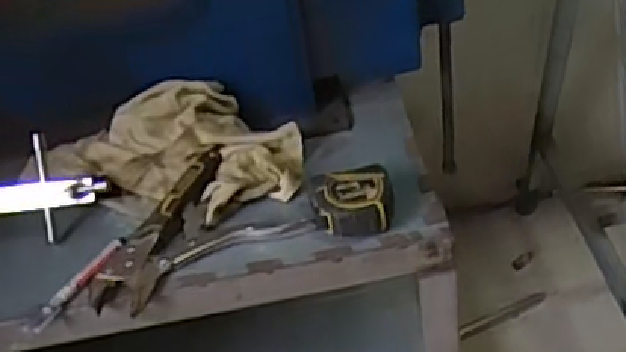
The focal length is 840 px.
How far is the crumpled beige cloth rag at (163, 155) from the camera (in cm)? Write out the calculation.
Endpoints: (48, 165), (303, 152)
Actual size ≈ 27.0 cm
Size in pixels = √((303 - 48)² + (165 - 152)²) = 255 px
Depth = focal length · actual size / size in pixels = 840 · 27.0 / 255 = 88.9 cm
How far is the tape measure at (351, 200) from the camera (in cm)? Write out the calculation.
Endpoints: (309, 198), (393, 198)
Actual size ≈ 8.4 cm
Size in pixels = 393 - 309 = 84 px
Depth = focal length · actual size / size in pixels = 840 · 8.4 / 84 = 84.0 cm
